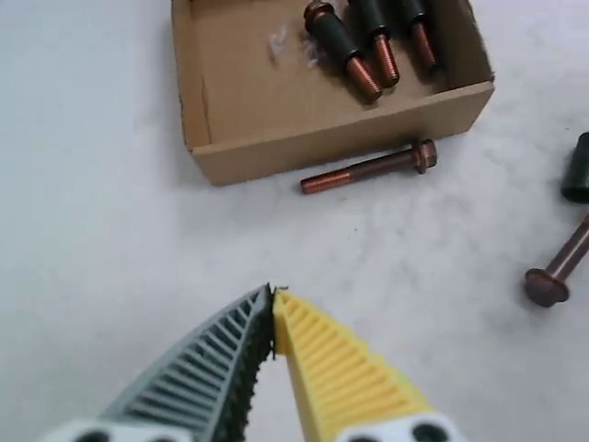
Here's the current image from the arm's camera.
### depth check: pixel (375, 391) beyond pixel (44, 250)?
No

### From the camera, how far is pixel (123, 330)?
That's 24.9 cm.

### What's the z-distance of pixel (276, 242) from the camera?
Roughly 25.6 cm from the viewpoint.

